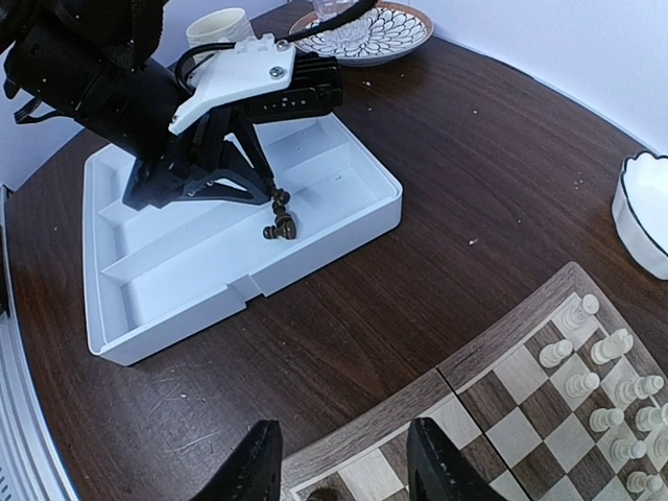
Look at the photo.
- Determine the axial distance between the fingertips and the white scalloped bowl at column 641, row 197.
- approx. 209 mm
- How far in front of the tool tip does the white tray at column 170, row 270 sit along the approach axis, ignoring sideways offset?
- approx. 205 mm
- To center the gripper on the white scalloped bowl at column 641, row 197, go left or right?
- right
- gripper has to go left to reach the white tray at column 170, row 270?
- yes
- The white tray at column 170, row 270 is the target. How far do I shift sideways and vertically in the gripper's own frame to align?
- left 158 mm / down 54 mm
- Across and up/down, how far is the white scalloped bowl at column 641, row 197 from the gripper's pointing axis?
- right 311 mm / up 25 mm
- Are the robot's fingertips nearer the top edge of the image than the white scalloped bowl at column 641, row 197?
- no
